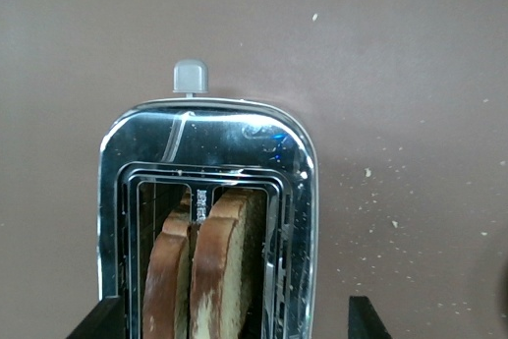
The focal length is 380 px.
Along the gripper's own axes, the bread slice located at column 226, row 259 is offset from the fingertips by 0 inches to the left, 0 inches up and 2 inches forward.
